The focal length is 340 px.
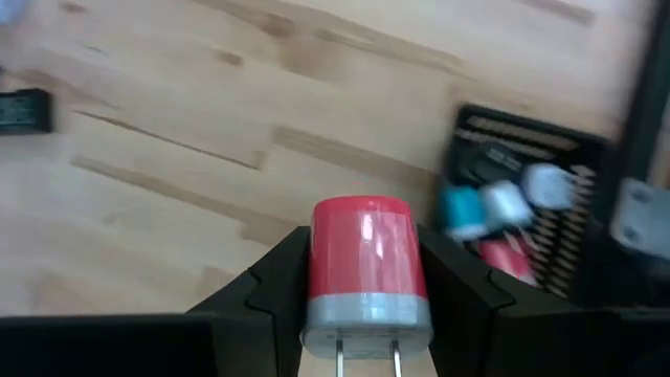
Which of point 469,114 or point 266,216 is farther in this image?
point 266,216

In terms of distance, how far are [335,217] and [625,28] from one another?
0.35m

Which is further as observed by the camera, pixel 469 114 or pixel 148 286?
pixel 148 286

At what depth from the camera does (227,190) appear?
286mm

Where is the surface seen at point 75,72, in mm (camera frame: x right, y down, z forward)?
(-220, -99, 289)

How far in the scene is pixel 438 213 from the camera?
274 millimetres

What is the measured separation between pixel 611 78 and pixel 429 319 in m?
0.32

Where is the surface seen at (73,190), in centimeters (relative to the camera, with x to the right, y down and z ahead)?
(-21.9, 0.2, 28.6)

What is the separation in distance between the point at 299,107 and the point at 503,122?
0.517 feet

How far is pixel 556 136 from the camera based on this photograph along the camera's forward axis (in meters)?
0.24

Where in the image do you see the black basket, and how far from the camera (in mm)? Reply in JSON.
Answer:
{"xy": [523, 199], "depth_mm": 252}

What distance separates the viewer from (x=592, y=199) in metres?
0.23

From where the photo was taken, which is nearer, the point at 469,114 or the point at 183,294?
the point at 469,114

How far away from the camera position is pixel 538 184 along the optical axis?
0.25 meters

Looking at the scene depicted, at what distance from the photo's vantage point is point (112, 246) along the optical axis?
0.28 metres

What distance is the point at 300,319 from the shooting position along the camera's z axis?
0.279 ft

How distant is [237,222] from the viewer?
28.5cm
